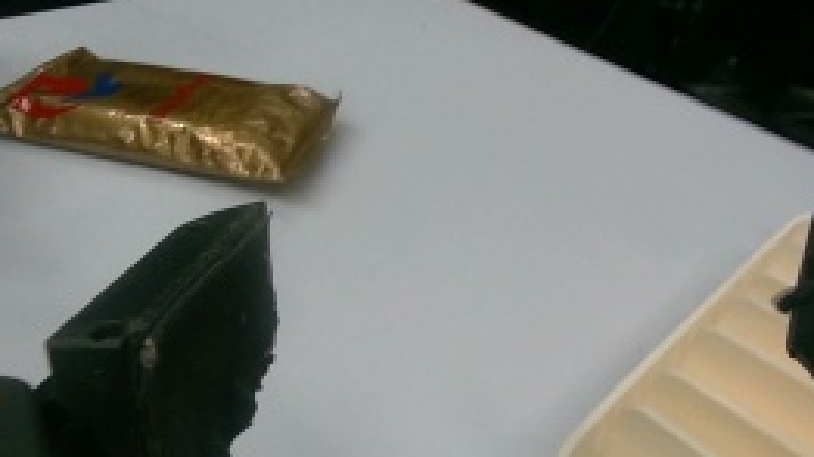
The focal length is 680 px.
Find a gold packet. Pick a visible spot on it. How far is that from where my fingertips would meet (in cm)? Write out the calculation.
Where the fingertips would meet: at (518, 253), depth ≈ 11.2 cm
Gold packet: at (197, 122), depth ≈ 37.2 cm
Ahead = object depth − fingertip depth = 37.2 − 11.2 = 26.0 cm
Right of the fingertips ≈ -15.6 cm
Down from the fingertips ≈ -5.7 cm
Straight-line distance = √(ahead² + right² + down²) = √(26.0² + (-15.6)² + (-5.7)²) = 30.9 cm
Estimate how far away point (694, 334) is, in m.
0.25
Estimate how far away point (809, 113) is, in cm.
193.6
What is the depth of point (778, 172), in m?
0.46
